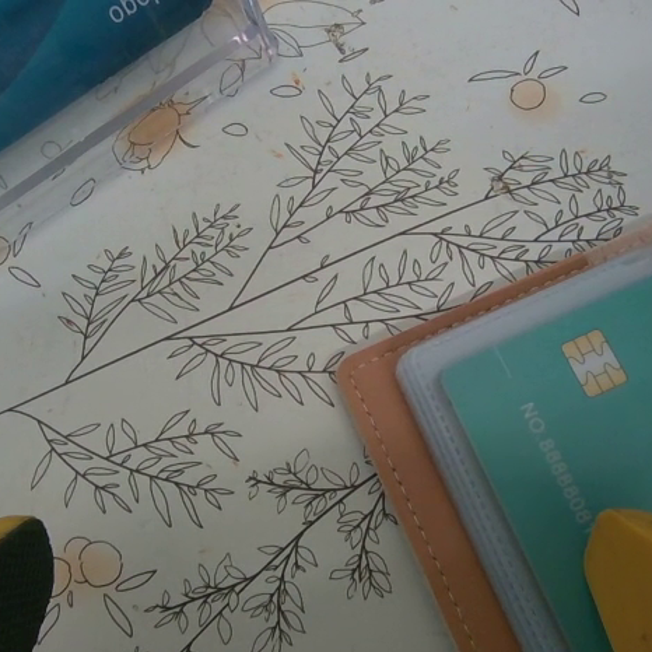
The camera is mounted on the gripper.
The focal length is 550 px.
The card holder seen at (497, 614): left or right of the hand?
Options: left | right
right

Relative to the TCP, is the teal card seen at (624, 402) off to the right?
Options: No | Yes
Yes

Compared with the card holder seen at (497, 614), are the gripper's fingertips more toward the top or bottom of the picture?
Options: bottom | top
top

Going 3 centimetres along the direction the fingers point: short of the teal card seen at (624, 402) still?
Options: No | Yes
No

